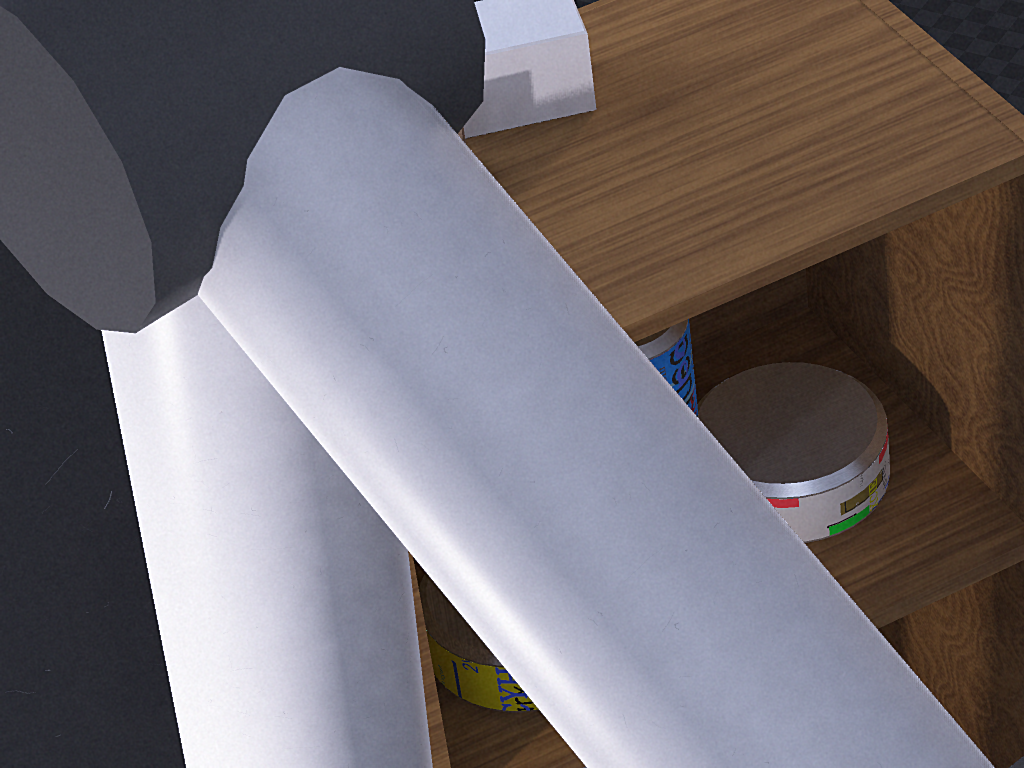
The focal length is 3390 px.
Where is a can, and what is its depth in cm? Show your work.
Location: (804, 442)
Edge pixels: (754, 368), (874, 509)
Span in pixels = sqrt((874 - 754)^2 + (509 - 368)^2) = 185 px
Real span ≈ 8.3 cm
Depth = focal length * real span / span in pixels = 3390 * 8.3 / 185 = 152.1 cm
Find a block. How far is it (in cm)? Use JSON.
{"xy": [532, 64], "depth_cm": 131.3}
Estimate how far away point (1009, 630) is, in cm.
148.1
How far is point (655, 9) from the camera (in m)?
1.38
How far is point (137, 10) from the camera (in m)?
0.84
